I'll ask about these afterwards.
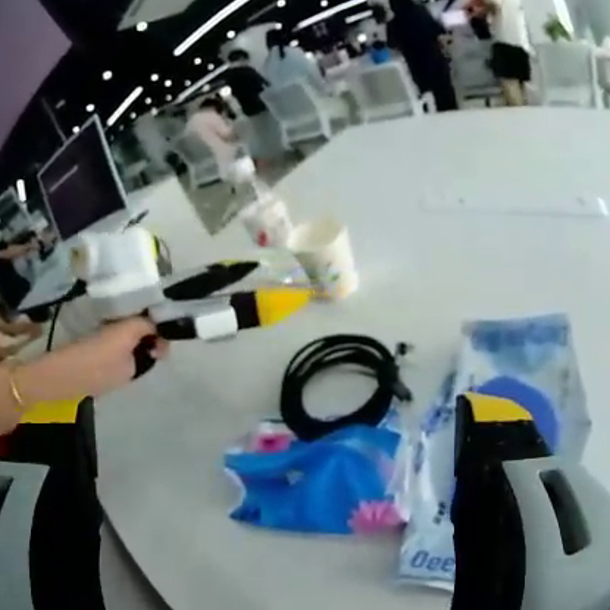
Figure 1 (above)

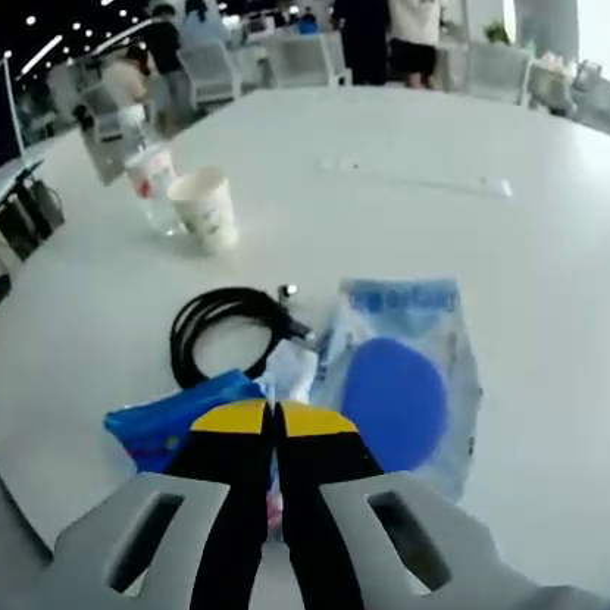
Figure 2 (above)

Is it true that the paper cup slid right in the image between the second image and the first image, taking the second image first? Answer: yes
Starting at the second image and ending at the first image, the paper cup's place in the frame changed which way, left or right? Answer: right
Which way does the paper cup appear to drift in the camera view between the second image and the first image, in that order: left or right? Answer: right
